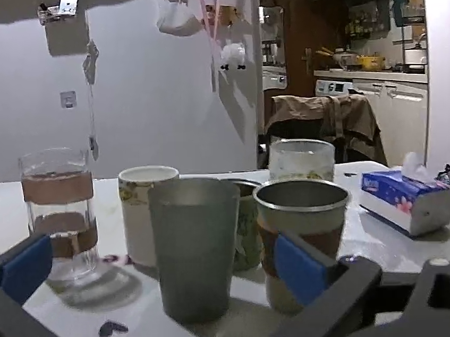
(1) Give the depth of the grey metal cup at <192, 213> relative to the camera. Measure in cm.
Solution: 29.6 centimeters
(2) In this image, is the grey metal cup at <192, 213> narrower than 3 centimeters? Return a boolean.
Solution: False
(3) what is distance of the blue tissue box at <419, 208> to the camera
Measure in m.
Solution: 0.416 meters
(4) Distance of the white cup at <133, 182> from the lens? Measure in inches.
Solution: 15.9 inches
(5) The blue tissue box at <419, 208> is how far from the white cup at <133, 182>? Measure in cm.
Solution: 35.1 centimeters
